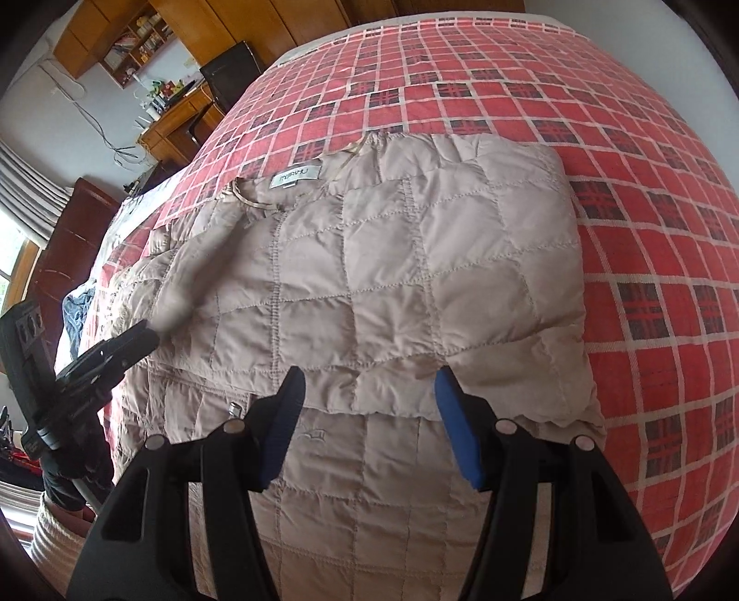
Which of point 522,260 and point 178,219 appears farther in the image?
point 178,219

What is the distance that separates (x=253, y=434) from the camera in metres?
0.07

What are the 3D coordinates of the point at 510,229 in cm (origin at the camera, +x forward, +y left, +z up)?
(15.9, -8.6, 4.6)

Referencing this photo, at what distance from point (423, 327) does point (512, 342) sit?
0.06 meters

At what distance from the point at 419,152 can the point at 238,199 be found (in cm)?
20.7

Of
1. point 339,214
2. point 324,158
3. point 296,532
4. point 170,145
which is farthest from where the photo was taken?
point 170,145

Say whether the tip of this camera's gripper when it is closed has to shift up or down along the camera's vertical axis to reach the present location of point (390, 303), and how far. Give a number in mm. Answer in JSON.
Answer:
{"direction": "up", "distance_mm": 36}

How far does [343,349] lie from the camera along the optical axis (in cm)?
18.0

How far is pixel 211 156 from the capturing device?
0.42m

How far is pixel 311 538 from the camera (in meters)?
0.13

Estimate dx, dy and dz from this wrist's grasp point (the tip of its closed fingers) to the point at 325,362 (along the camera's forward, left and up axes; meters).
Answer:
(0.049, 0.031, -0.002)

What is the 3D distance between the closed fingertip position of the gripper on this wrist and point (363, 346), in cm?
5.1

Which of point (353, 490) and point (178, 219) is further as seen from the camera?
point (178, 219)

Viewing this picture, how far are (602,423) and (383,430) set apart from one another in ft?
0.43

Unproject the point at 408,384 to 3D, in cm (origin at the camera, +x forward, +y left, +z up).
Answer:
(15.6, -2.0, -4.6)

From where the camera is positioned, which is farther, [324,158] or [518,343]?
[324,158]

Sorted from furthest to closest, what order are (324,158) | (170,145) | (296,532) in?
1. (170,145)
2. (324,158)
3. (296,532)

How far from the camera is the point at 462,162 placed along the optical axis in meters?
0.19

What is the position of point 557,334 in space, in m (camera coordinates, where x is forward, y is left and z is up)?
(0.129, -0.100, -0.017)

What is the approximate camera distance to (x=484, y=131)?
0.788 ft

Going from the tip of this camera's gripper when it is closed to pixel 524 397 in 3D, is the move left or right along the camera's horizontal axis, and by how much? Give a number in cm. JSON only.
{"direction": "right", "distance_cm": 7.7}

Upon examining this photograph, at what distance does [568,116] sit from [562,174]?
6.43 inches

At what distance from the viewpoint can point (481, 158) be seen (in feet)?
0.60

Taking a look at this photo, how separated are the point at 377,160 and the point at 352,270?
119 mm

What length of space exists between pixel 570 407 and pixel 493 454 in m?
0.09

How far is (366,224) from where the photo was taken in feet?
0.63

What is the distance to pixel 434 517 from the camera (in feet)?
0.40
